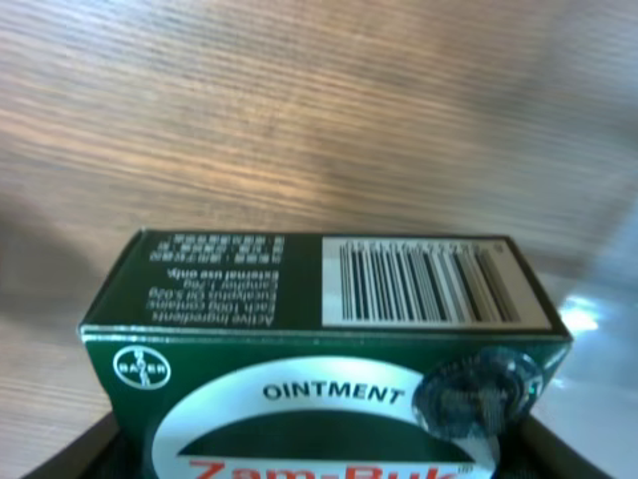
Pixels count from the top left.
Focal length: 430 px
Query: Who's farther from the camera here, the spot at pixel (4, 322) or the spot at pixel (92, 185)?
Result: the spot at pixel (4, 322)
Query: Need the closer of the spot at pixel (396, 301) and the spot at pixel (598, 433) to the camera.
Result: the spot at pixel (396, 301)
Query: Distance of the spot at pixel (448, 112) from the lens in inches?
Result: approximately 5.4 in
Query: Please compare the spot at pixel (552, 413) and the spot at pixel (37, 159) and say which is nearer to the camera.
Result: the spot at pixel (37, 159)
